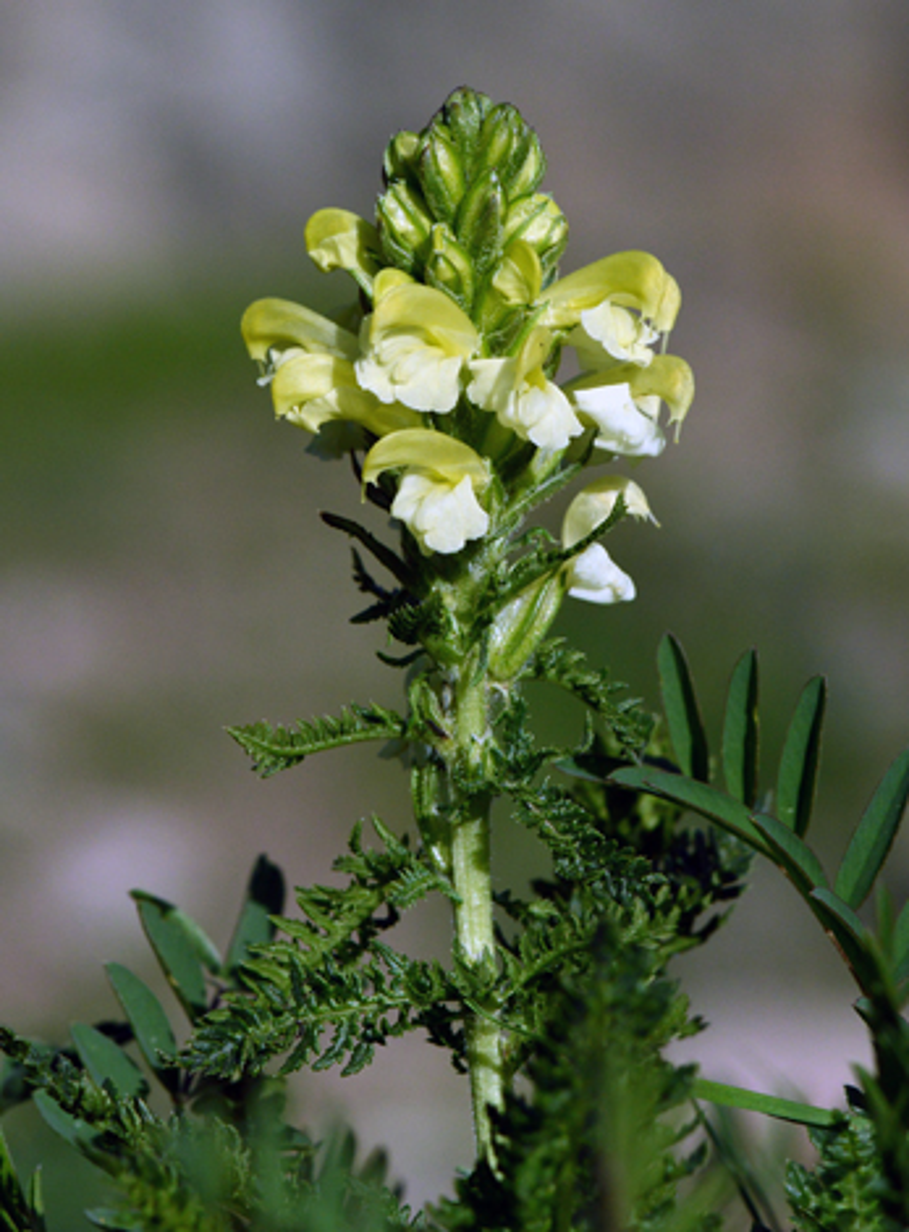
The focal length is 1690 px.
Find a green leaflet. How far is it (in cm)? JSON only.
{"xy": [315, 737], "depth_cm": 19.5}
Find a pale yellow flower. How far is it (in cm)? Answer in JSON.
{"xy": [331, 397], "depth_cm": 22.6}
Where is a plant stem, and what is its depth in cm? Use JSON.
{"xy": [478, 900], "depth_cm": 20.2}
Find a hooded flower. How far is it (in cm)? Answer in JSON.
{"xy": [315, 370], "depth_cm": 22.5}
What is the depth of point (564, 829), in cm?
18.4
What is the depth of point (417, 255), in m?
0.22
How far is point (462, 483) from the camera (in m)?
0.21
